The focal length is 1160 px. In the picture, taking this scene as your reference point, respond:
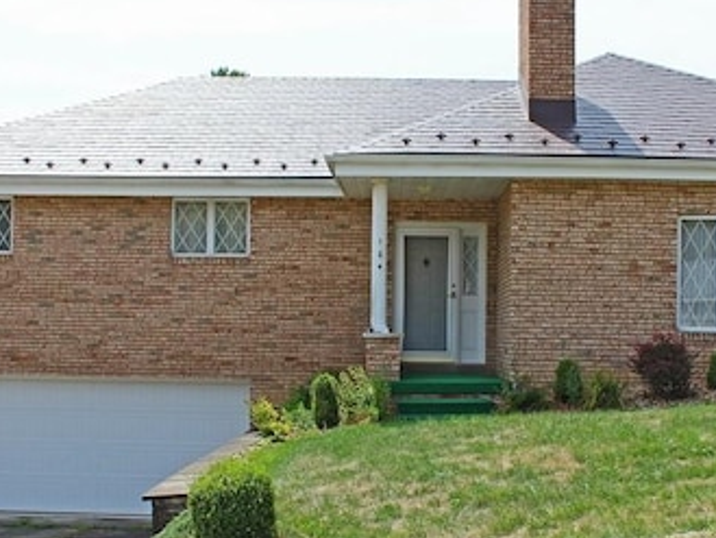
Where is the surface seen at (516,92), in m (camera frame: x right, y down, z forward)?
(2.45, -2.71, 17.87)

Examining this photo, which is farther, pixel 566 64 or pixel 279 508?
pixel 566 64

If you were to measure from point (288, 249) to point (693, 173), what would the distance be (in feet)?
19.6

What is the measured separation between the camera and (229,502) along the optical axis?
8325mm

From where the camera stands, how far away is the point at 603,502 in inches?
346

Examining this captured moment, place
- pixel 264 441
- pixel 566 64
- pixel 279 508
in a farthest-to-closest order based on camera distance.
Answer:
pixel 566 64
pixel 264 441
pixel 279 508

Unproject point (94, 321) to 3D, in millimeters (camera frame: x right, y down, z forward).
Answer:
(-3911, 782, 17423)

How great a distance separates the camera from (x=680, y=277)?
15.4 m

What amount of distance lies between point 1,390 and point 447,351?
22.4ft

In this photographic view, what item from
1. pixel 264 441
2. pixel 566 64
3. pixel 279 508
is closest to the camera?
pixel 279 508

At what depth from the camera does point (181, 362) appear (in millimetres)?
17341

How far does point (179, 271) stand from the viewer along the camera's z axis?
17.4 meters

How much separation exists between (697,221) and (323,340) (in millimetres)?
5659

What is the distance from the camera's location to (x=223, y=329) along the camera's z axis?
17.3m

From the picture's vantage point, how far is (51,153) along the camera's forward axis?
1796 centimetres

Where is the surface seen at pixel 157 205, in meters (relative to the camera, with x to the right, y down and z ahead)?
(-2.97, -0.93, 17.43)

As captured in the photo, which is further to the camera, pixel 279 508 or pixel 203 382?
pixel 203 382

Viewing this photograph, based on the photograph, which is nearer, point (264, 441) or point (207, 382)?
point (264, 441)

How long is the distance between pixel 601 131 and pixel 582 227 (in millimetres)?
1466

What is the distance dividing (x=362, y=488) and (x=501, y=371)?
6.79 metres

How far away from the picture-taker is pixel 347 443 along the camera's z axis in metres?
12.0

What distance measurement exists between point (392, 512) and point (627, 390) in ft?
22.4

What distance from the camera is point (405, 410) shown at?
15.0 m
